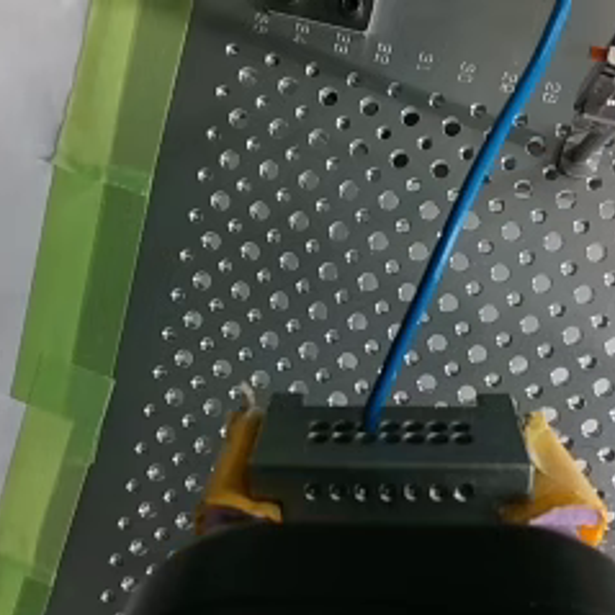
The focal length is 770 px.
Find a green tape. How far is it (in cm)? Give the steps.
Location: (119, 99)
Endpoints: (31, 298), (124, 317)
Size in pixels = √((124 − 31)² + (317 − 298)²) = 95 px
Physical size ≈ 4.9 cm
Distance from the camera = focal length × physical size / size in pixels = 770 × 4.9 / 95 = 39.7 cm
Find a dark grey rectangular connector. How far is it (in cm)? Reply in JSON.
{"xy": [358, 477], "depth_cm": 11.4}
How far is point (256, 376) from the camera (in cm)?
38.2
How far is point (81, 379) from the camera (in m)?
0.39
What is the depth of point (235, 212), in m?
0.38
